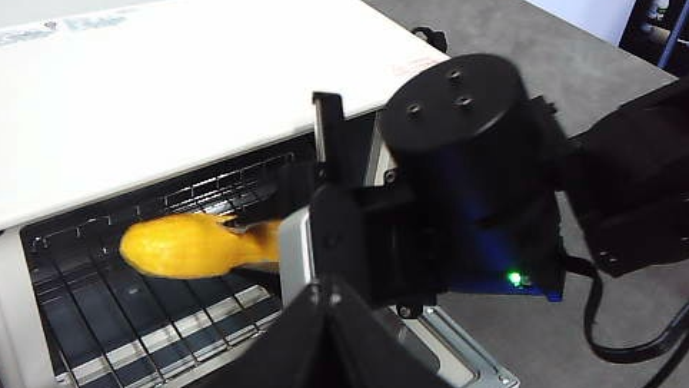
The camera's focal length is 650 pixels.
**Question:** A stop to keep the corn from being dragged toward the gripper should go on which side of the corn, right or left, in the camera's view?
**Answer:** right

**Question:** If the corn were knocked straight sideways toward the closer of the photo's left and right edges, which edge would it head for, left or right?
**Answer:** left

